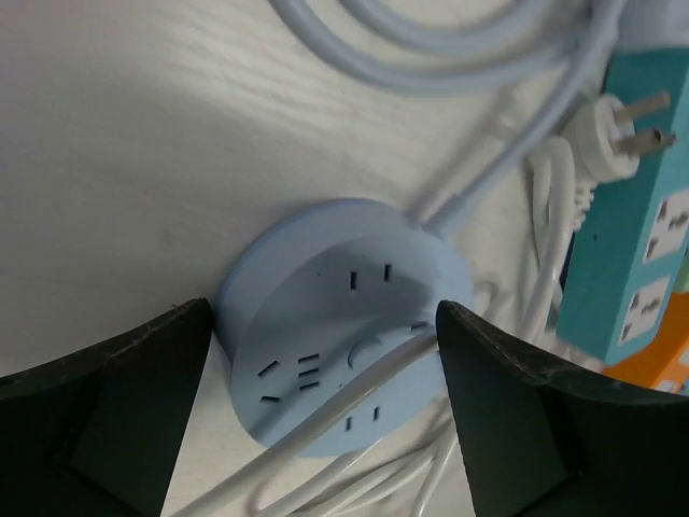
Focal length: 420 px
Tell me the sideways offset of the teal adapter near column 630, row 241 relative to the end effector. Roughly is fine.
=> 14cm right
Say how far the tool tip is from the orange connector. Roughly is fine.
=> approx. 27cm
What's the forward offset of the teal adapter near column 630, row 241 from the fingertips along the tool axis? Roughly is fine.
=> approx. 5cm
